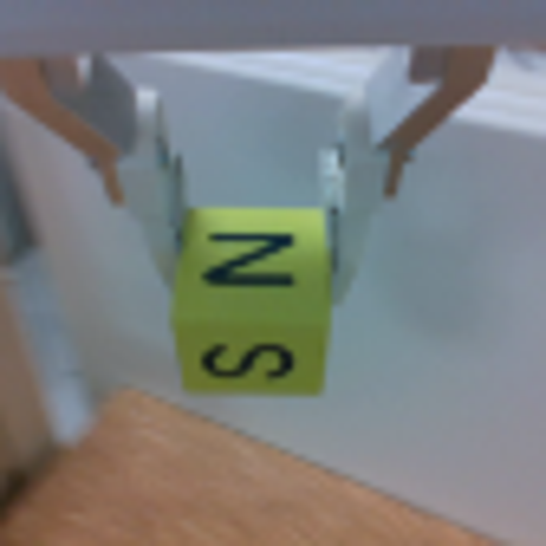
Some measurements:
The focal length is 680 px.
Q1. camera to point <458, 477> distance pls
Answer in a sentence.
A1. Point <458, 477> lies at roughly 0.372 metres from the camera.

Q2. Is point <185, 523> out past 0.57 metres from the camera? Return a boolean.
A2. False

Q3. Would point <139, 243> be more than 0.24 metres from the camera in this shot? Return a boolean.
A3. True

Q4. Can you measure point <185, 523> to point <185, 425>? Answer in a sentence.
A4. Point <185, 425> lies at a distance from point <185, 523> of about 0.071 metres.

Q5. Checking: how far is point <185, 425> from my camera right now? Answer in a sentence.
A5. The estimated depth of point <185, 425> from the camera is 0.455 metres.

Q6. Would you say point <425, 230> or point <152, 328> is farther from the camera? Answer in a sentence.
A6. In terms of distance to the camera, between point <425, 230> and point <152, 328> the larger belongs to point <152, 328>.

